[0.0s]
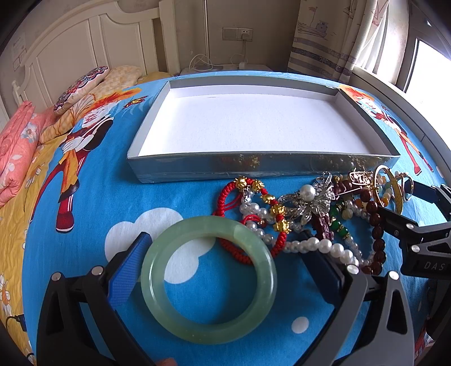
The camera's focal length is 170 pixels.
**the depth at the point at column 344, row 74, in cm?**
~43.9 centimetres

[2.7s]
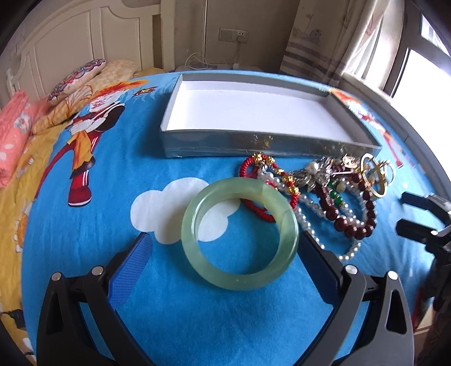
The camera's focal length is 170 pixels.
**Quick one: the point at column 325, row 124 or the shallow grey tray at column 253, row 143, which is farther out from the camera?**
the point at column 325, row 124

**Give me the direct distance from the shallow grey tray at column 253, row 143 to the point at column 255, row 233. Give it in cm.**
~8.0 centimetres

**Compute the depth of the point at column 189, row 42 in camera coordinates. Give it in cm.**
~73.5 centimetres

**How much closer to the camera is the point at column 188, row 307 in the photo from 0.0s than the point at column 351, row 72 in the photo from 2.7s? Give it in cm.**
42.4 centimetres

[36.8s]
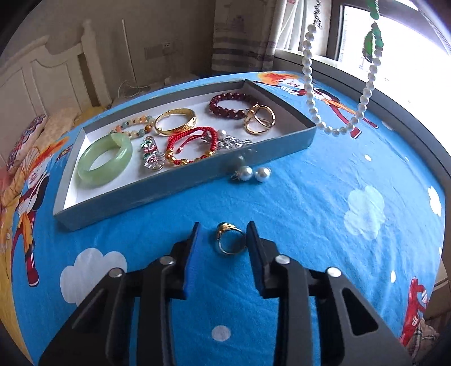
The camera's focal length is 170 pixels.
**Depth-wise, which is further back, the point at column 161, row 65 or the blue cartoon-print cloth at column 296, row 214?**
the point at column 161, row 65

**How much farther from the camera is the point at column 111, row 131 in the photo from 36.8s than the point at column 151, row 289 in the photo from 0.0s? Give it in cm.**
11.7 centimetres

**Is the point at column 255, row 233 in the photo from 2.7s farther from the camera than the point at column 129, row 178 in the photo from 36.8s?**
no

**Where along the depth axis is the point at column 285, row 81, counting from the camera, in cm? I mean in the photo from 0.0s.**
~22.6 centimetres

